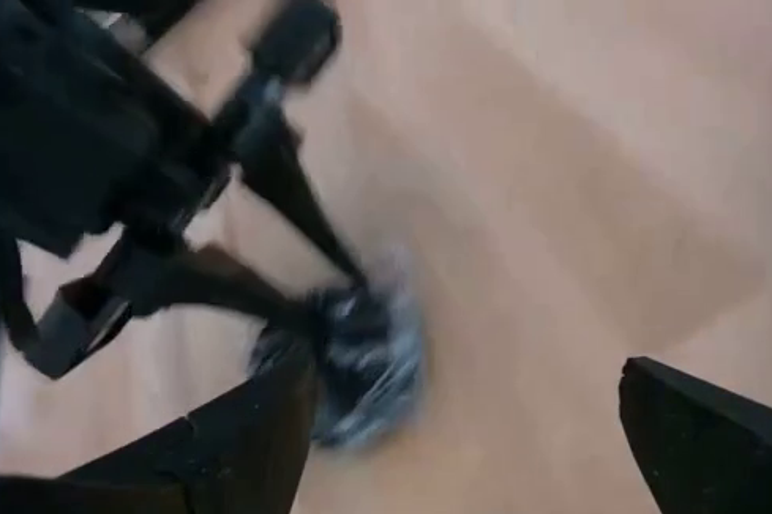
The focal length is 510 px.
The forward offset of the disc near (365,363) from the gripper's fingertips along the approach axis is 0.098 meters.
From the hand's current position, the disc near (365,363) is to the left.
